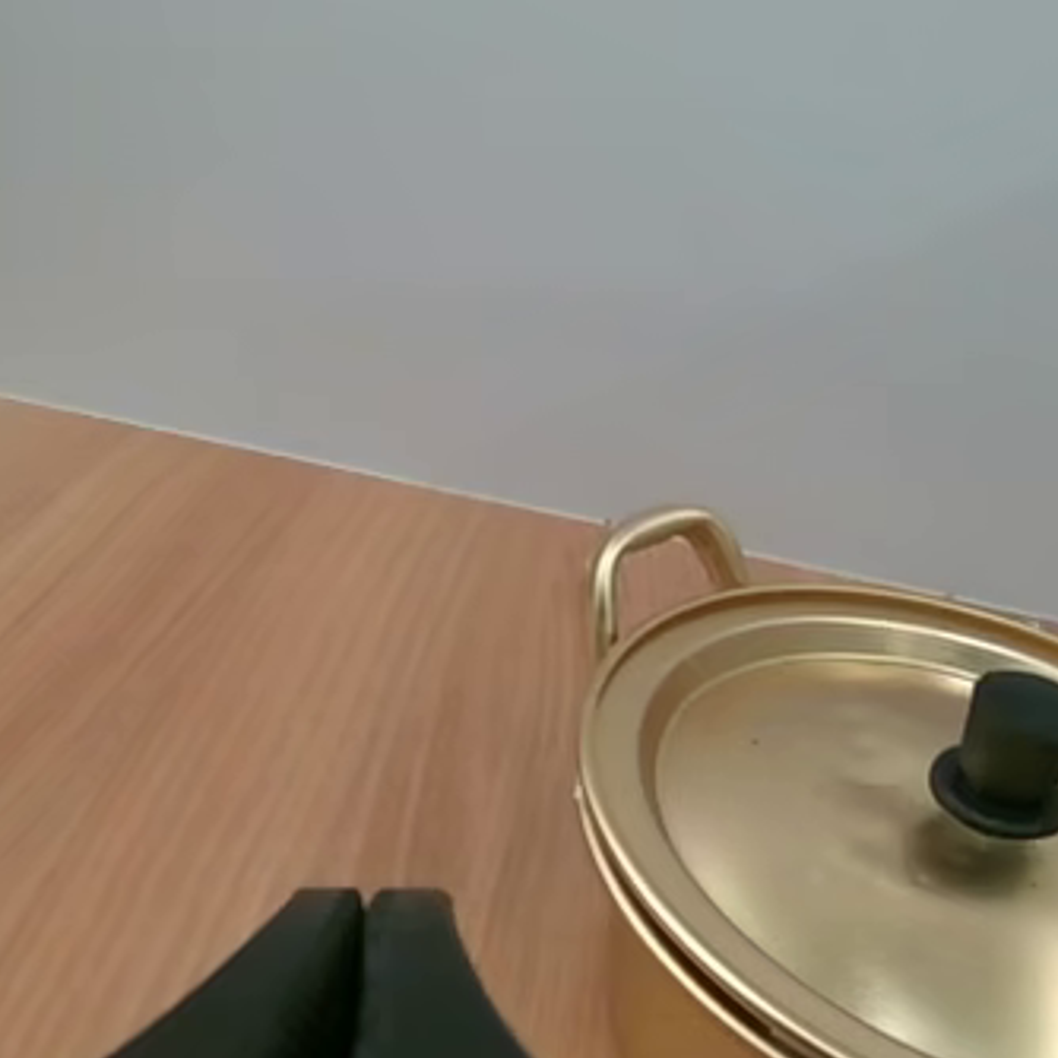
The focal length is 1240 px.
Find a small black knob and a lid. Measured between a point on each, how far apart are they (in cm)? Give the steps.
Small black knob: at (999, 777), depth: about 23.8 cm
Lid: at (983, 869), depth: about 23.4 cm
Offset across the image: about 1.8 cm
Depth offset = 23.8 - 23.4 = 0.4 cm
Distance = sqrt(offset across the image^2 + depth offset^2) = sqrt(1.8^2 + 0.4^2) = 1.8 cm
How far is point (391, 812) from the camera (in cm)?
33.1
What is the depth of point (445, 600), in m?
0.43
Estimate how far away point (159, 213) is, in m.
0.46
